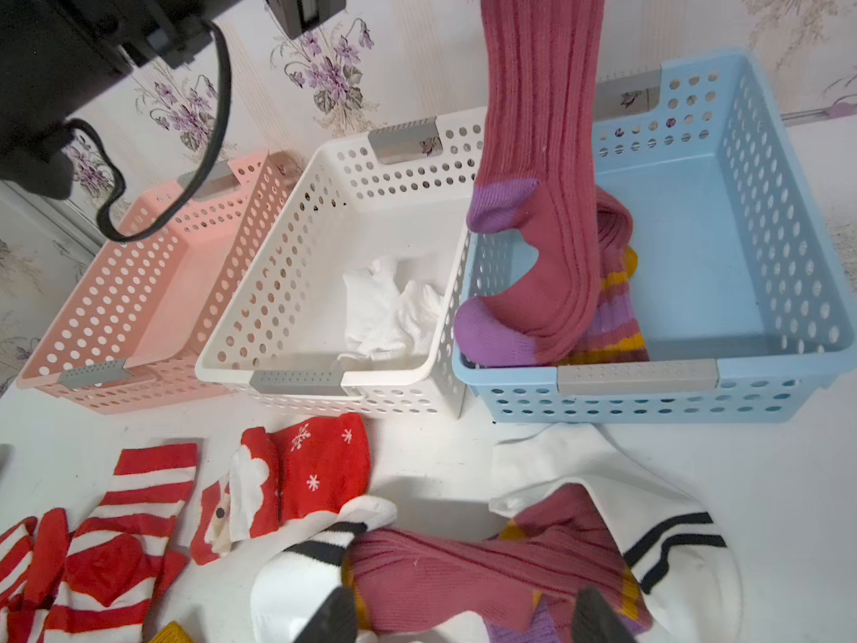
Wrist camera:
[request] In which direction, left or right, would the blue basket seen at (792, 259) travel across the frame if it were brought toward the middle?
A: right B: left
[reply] B
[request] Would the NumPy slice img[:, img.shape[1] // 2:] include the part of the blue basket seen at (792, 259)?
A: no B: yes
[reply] B
